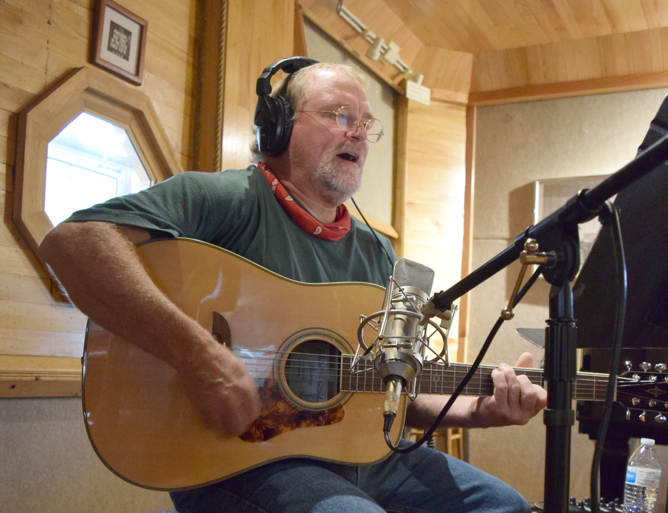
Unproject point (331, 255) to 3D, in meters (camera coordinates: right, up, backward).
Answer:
(-0.01, 0.00, -1.63)

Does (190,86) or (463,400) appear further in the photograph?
(190,86)

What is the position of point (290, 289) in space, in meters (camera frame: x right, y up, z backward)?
(-0.11, -0.08, -1.38)

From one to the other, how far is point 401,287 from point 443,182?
3243 millimetres

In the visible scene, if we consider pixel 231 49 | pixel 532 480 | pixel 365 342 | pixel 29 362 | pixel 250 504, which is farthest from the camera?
pixel 532 480

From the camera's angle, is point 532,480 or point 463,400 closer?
point 463,400

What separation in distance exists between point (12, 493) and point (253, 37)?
1964 millimetres

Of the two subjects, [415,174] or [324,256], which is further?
[415,174]

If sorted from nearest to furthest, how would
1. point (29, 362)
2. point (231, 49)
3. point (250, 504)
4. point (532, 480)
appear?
point (250, 504) → point (29, 362) → point (231, 49) → point (532, 480)

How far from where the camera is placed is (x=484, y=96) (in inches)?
163

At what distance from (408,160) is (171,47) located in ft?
6.47

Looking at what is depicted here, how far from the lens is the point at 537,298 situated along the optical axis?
3848mm

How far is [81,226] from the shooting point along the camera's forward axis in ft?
3.91

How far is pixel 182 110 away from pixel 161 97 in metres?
0.13

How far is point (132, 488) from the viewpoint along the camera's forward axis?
2.03m

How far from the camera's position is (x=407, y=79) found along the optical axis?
391 cm

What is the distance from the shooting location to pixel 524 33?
3832 millimetres

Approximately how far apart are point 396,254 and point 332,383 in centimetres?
244

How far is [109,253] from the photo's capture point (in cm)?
117

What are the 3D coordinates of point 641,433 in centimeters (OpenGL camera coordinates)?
(103, -59, -191)

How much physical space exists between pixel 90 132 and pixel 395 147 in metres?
2.32

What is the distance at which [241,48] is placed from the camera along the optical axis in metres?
2.46

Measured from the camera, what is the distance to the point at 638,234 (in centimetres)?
154
